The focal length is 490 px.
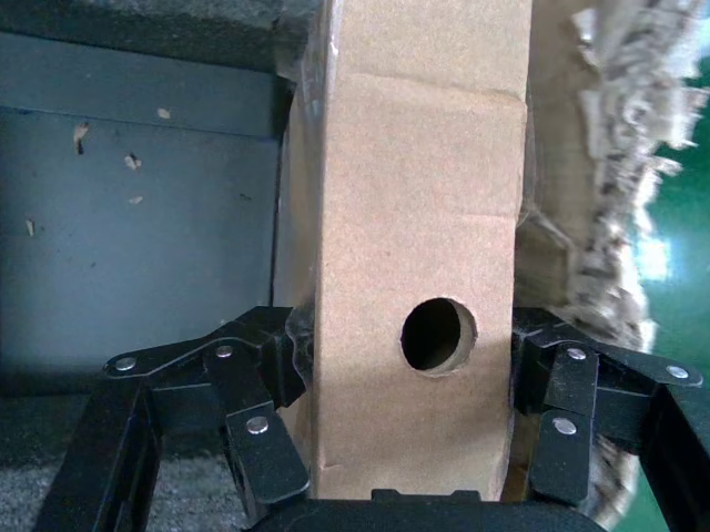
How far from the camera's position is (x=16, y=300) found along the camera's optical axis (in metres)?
0.315

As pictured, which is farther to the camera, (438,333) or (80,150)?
(80,150)

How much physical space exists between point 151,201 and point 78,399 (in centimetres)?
14.0

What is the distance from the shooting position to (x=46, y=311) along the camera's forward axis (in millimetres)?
320

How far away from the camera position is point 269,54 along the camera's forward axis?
0.286m

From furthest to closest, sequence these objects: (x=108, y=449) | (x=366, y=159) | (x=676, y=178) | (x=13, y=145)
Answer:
(x=676, y=178) > (x=13, y=145) > (x=366, y=159) > (x=108, y=449)

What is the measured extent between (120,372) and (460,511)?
75mm

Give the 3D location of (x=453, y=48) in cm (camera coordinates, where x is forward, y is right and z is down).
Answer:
(11.5, 2.4, -5.2)

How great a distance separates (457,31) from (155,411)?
0.110 meters

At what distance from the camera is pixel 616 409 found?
0.106 meters

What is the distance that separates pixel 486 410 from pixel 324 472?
44 mm

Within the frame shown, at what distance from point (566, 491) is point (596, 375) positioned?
1.41 inches

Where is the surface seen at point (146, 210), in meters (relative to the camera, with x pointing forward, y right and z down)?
(0.321, -0.135, -0.037)

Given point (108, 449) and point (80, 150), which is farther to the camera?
point (80, 150)

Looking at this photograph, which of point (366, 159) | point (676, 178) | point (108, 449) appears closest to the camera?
point (108, 449)

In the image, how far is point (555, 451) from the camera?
81 mm

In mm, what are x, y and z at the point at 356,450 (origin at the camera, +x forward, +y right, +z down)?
(117, 1, 45)

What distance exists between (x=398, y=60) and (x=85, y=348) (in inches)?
12.04

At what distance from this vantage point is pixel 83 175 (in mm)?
310

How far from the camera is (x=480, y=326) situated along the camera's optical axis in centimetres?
12.2

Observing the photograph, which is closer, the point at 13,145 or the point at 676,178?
the point at 13,145

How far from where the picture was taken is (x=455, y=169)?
0.117 meters

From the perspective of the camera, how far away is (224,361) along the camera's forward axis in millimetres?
107
